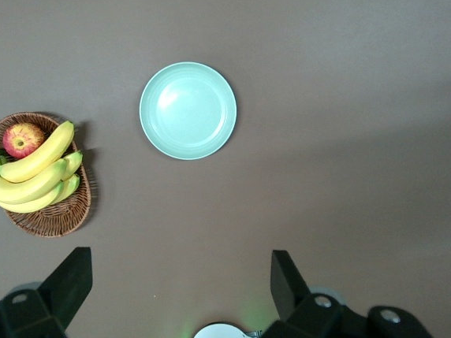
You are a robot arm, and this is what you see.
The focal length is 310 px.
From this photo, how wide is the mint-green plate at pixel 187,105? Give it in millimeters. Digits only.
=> 198
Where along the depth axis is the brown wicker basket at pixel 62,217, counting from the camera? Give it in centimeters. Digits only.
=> 68.9
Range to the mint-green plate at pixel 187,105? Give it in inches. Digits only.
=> 25.3
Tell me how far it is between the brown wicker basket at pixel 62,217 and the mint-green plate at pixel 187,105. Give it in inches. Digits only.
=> 14.9
